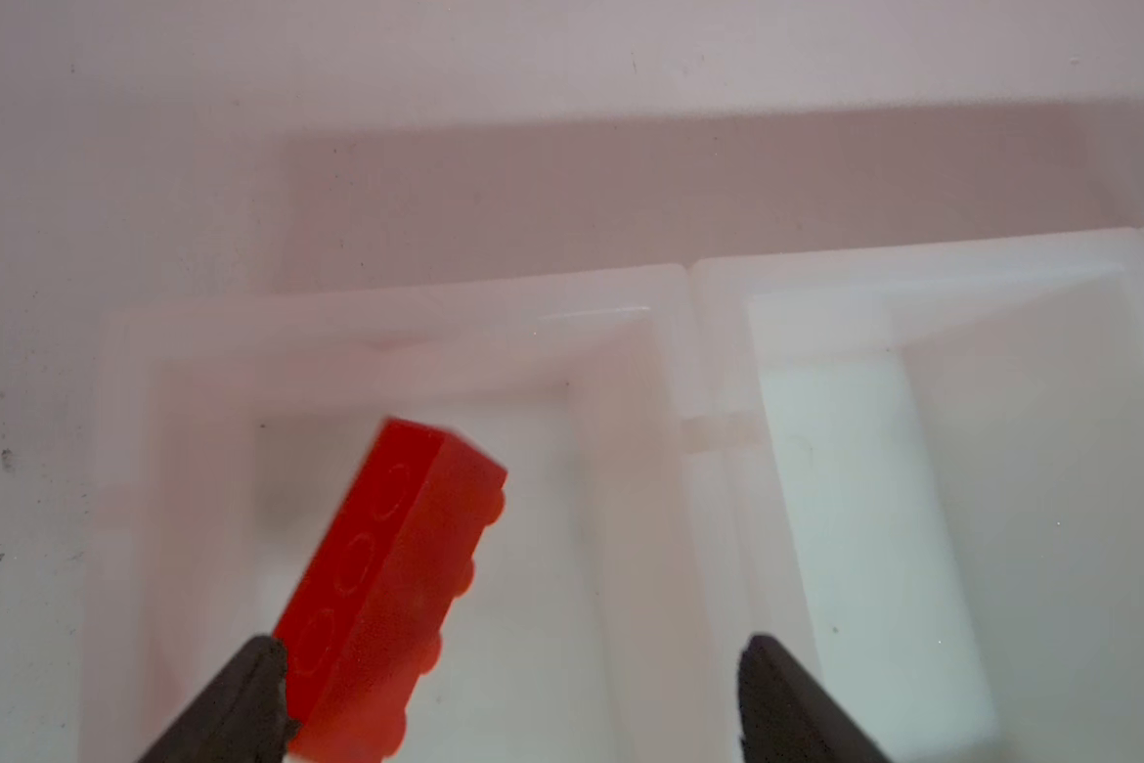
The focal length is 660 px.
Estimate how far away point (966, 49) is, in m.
0.279
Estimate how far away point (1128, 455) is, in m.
0.170
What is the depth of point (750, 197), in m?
0.245
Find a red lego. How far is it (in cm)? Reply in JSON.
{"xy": [391, 567], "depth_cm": 13.4}
